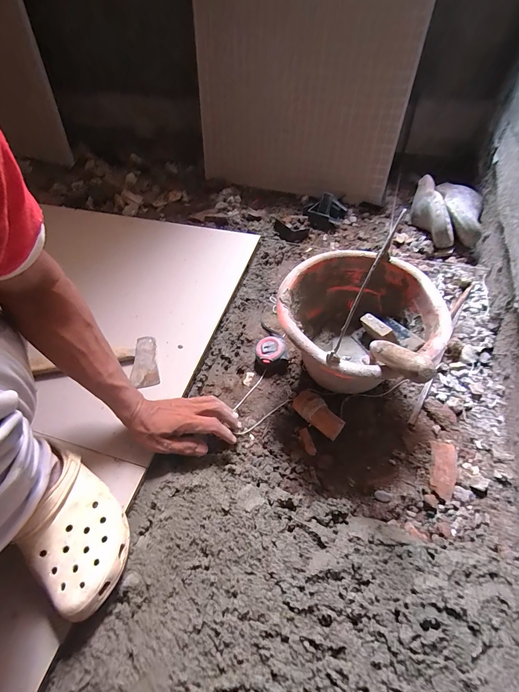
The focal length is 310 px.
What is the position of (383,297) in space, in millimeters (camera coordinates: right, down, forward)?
(221, -87, 558)

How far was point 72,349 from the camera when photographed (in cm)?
40.8

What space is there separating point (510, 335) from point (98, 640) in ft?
2.47

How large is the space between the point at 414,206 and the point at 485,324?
1.248 feet

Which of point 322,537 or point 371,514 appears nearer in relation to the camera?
point 322,537

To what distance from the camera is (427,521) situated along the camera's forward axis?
0.46m

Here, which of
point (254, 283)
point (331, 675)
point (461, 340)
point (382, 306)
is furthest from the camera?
point (254, 283)

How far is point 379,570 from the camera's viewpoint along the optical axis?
395 millimetres

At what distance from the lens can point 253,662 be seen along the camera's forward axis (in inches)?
13.88

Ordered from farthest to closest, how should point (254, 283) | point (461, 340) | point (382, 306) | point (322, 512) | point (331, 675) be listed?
1. point (254, 283)
2. point (461, 340)
3. point (382, 306)
4. point (322, 512)
5. point (331, 675)

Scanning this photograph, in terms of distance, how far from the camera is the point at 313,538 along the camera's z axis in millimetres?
423

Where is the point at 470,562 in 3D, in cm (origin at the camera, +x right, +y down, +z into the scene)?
(26.6, 27.2, 39.3)

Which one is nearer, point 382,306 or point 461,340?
point 382,306

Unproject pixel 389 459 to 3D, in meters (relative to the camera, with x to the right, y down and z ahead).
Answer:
(0.208, 0.181, 0.498)

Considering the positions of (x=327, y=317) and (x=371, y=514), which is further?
(x=327, y=317)

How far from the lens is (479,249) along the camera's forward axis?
74.8 centimetres

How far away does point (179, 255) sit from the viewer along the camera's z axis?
2.648 feet

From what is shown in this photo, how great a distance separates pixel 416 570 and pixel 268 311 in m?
0.50

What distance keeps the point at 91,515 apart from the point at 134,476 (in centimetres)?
7.4

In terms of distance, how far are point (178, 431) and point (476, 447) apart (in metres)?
0.48

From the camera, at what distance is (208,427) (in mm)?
474

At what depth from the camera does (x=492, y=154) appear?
28.51 inches

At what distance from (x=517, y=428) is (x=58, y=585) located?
2.155ft
